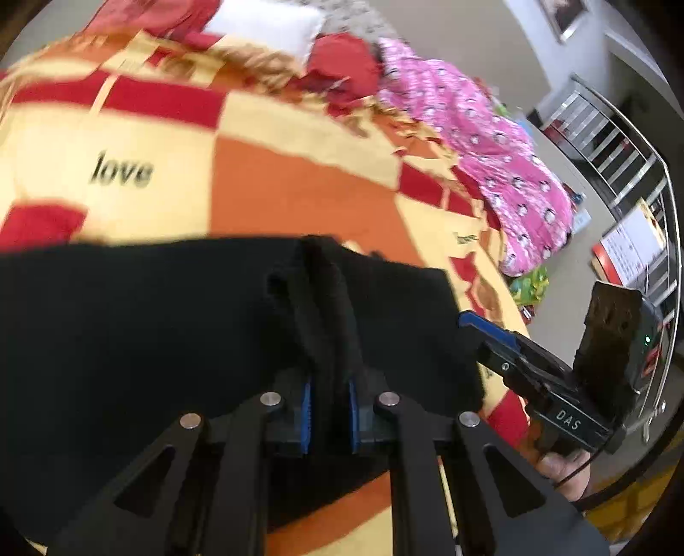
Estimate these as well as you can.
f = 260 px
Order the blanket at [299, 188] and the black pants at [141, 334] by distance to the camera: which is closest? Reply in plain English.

Weighing the blanket at [299, 188] against the black pants at [141, 334] for camera distance, the nearer is the black pants.

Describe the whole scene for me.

A gripper is holding a pinched fold of dark fabric over a bed with a red, orange and yellow patterned cover. A pink printed cloth, a white pillow-like item and some red fabric lie further back. A metal railing-like rack stands on the right with a calendar-like item against it.

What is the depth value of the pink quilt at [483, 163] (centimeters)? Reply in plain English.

The pink quilt at [483, 163] appears at a camera distance of 83.3 cm.

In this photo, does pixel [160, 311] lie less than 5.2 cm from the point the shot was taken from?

No.

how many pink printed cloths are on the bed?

Just one

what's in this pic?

A wrist-camera view of a gripper grasping black cloth on a colorful bed, with a pink printed cloth and a metal rack in the background.

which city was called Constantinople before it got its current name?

Istanbul was formerly called Constantinople.

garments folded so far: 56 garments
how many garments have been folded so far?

56 garments have been folded so far.

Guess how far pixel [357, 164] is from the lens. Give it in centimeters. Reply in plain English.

Judging by eye, pixel [357, 164] is 29.0 cm from the camera.

